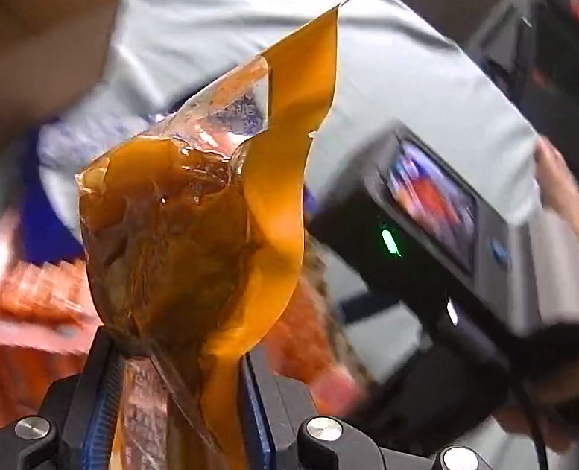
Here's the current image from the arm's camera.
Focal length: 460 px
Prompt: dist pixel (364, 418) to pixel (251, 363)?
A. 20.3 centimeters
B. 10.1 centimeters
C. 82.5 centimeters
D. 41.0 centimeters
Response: B. 10.1 centimeters

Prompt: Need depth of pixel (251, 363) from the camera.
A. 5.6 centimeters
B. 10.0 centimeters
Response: B. 10.0 centimeters

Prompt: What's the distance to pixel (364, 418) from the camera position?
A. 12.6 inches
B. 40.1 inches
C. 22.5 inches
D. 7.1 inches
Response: D. 7.1 inches

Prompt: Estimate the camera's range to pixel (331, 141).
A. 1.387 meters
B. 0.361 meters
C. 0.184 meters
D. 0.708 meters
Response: B. 0.361 meters

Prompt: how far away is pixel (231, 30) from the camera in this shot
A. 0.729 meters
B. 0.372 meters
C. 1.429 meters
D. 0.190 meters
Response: B. 0.372 meters

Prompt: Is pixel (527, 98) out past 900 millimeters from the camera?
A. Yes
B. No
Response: B. No

